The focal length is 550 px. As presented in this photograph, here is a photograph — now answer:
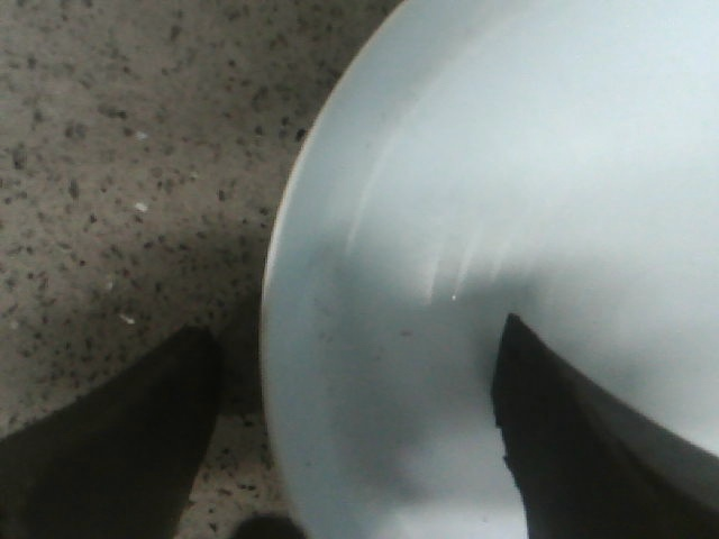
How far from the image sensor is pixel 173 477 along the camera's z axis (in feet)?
0.326

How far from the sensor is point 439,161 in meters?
0.119

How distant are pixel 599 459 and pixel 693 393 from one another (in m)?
0.061

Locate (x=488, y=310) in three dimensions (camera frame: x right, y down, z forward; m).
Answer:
(0.029, 0.015, 0.124)

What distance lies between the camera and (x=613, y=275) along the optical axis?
123mm

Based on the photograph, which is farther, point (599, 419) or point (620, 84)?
point (620, 84)

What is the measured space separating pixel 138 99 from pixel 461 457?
0.352ft

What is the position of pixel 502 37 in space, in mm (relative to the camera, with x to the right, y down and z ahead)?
(29, -43, 115)

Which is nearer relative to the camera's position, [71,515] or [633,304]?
[71,515]

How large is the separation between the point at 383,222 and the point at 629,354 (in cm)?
6.2

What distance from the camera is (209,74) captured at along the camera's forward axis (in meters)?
0.122

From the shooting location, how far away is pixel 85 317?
0.407 feet

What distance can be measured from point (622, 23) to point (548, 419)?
3.29 inches

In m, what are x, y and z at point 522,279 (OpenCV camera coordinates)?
(0.036, 0.008, 0.123)

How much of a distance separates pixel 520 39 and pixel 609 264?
0.052m

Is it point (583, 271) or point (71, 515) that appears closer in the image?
point (71, 515)

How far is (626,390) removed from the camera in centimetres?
12.4

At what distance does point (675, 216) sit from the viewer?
0.122 meters

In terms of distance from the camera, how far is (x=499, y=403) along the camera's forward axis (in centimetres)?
11.9

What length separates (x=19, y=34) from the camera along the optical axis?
12.1 cm

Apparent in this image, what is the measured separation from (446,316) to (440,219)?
0.022m
